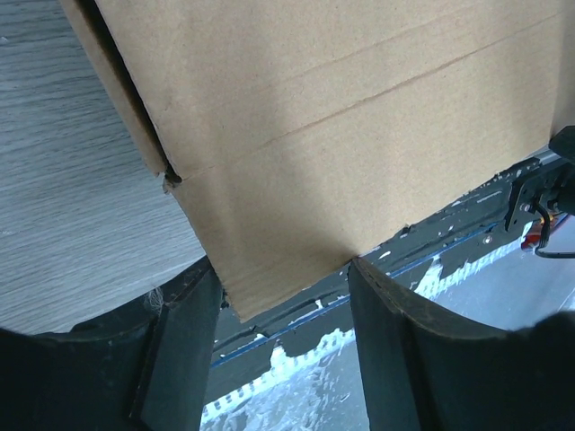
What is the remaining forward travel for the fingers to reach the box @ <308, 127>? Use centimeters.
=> about 1.5 cm
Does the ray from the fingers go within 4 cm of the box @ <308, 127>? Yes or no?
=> no
